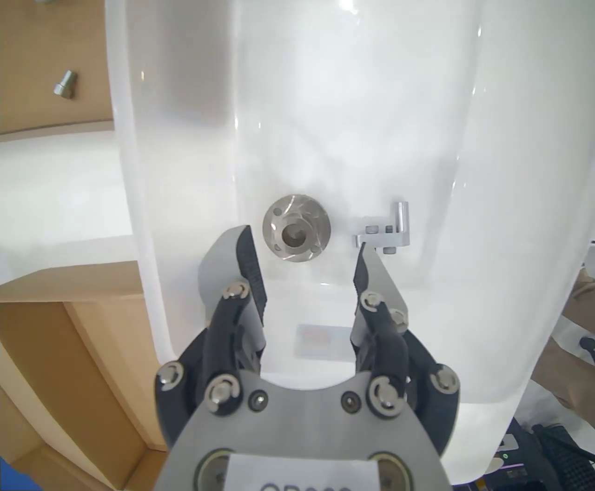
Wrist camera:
Which one is closer to the lens, point (270, 288) or the white label seen at (298, 474), in this image?
Going with the white label seen at (298, 474).
farther from camera: point (466, 155) or point (385, 300)?
That's point (466, 155).
I'm trying to tell which is farther from the camera, point (327, 372) or point (498, 174).
My answer is point (327, 372).
Any idea how far point (466, 155) is from point (270, 288)? I need it in m.
0.190 meters
Estimate the camera's range to point (433, 86). I need it in m.
I'd say 0.147 meters.
How far from the camera would you say point (310, 270) is? I need it in m.
About 0.198 meters from the camera.
